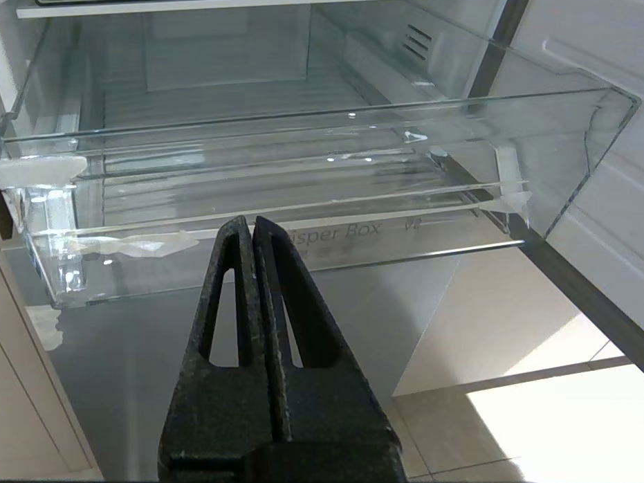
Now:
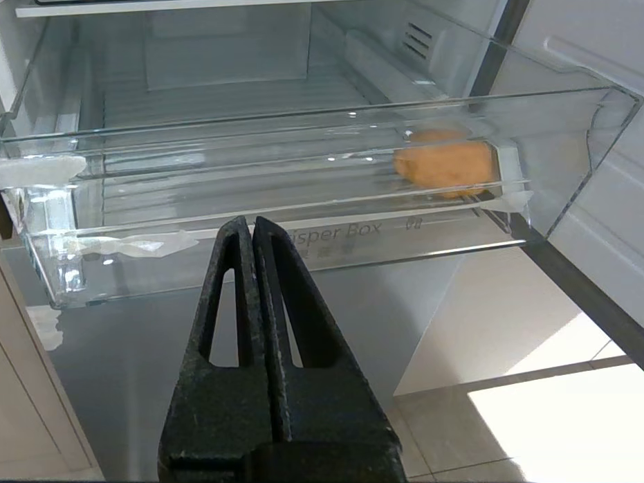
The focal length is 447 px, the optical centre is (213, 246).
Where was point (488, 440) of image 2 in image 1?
[487, 441]
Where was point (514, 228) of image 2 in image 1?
[513, 229]
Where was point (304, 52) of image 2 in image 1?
[303, 54]
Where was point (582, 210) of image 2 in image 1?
[580, 210]
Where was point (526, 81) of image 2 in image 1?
[525, 82]
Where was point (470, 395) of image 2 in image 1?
[469, 396]
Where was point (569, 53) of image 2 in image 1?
[567, 55]
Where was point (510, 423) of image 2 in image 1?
[509, 424]
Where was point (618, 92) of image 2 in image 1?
[615, 93]
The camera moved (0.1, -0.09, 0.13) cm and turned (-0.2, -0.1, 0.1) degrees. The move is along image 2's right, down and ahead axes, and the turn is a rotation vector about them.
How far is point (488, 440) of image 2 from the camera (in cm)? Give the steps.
Match in image 1: (487, 441)
Lens distortion: small
With the camera's turn undone = (487, 441) rotated by (0.2, 0.1, -0.1) degrees = (488, 439)
Disparity in y = 439 - 440 = -1 px, too small to triangulate
Estimated depth: about 105.2 cm
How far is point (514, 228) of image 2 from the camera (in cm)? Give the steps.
Match in image 1: (513, 229)
Lens distortion: small
With the camera's turn undone = (513, 229) rotated by (0.2, 0.1, -0.1) degrees = (514, 227)
Disparity in y = 227 - 228 = -1 px, too small to triangulate
Estimated depth: about 39.3 cm
